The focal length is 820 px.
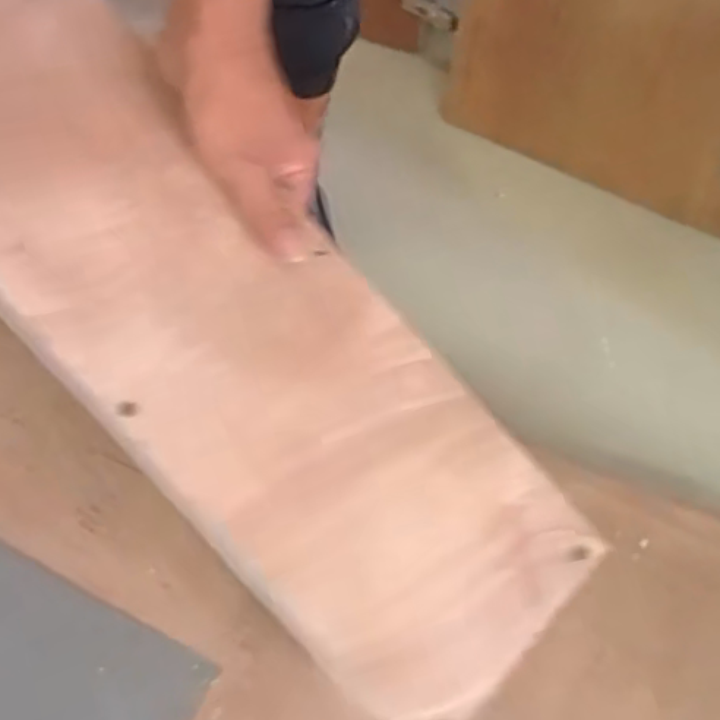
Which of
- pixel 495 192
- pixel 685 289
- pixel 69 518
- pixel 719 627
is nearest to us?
pixel 719 627

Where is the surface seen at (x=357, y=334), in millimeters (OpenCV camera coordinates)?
(0, -14, 437)

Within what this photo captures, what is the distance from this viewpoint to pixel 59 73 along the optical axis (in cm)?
43.6

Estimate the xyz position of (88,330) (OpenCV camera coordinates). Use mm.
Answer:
(-132, -16, 411)

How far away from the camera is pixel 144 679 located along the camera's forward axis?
0.689 m

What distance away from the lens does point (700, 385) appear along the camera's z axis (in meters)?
0.851

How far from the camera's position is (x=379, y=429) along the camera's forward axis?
0.431 meters

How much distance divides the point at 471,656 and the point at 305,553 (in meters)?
0.098

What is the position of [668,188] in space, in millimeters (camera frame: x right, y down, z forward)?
(348, -195, 904)

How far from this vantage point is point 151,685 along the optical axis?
2.250 ft

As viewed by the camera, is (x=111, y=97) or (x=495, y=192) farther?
(x=495, y=192)

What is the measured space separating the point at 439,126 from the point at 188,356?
71.7 cm

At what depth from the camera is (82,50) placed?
1.461 ft

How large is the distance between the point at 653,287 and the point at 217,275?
0.622m

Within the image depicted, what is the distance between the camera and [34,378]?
818 millimetres

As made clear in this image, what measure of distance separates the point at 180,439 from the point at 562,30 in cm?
66.6

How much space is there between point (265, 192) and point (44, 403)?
18.34 inches

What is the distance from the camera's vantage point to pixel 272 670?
2.206 feet

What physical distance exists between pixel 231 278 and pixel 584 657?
16.91 inches

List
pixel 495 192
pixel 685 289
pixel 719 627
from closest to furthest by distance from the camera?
pixel 719 627
pixel 685 289
pixel 495 192

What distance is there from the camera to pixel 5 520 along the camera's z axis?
2.464 feet

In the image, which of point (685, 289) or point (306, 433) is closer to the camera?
point (306, 433)

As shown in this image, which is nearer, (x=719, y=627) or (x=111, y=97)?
(x=111, y=97)
